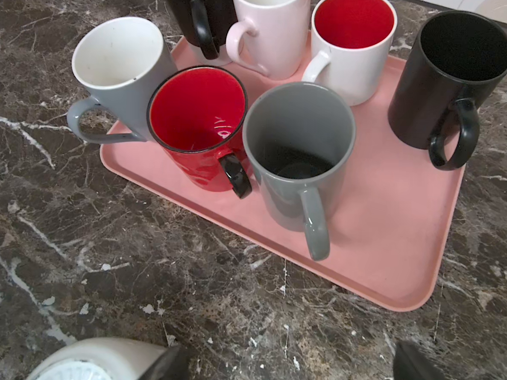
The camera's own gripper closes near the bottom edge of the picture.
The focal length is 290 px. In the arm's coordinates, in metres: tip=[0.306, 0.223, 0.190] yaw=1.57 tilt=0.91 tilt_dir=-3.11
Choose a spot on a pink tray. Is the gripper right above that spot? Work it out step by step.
Pink tray: at (388, 225)
Spot straight below the gripper: (300, 348)
Gap right in the picture ~ 0.090 m
Gap up in the picture ~ 0.105 m
Picture right, in the arm's axes = (cos(yaw), sin(yaw)) = (cos(1.57), sin(1.57)) = (0.001, 1.000)
Picture up, in the arm's axes = (-sin(yaw), cos(yaw)) = (-1.000, 0.001)
Move = gap right * picture right + gap up * picture up = 0.090 * (0.001, 1.000) + 0.105 * (-1.000, 0.001) = (-0.105, 0.090) m
Goal = tip + move = (0.306, 0.223) + (-0.105, 0.090) = (0.201, 0.313) m
Distance to move = sqrt((-0.105)**2 + 0.090**2) = 0.138 m
Lined up (within 0.02 m)? 0.138 >= 0.02, so no
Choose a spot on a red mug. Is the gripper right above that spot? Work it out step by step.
Red mug: at (197, 107)
Spot straight below the gripper: (300, 348)
Gap right in the picture ~ -0.100 m
Gap up in the picture ~ 0.204 m
Picture right, in the arm's axes = (cos(yaw), sin(yaw)) = (cos(1.57), sin(1.57)) = (0.001, 1.000)
Picture up, in the arm's axes = (-sin(yaw), cos(yaw)) = (-1.000, 0.001)
Move = gap right * picture right + gap up * picture up = -0.100 * (0.001, 1.000) + 0.204 * (-1.000, 0.001) = (-0.204, -0.100) m
Goal = tip + move = (0.306, 0.223) + (-0.204, -0.100) = (0.102, 0.123) m
Distance to move = sqrt((-0.204)**2 + (-0.100)**2) = 0.227 m
Lined up (within 0.02 m)? 0.227 >= 0.02, so no
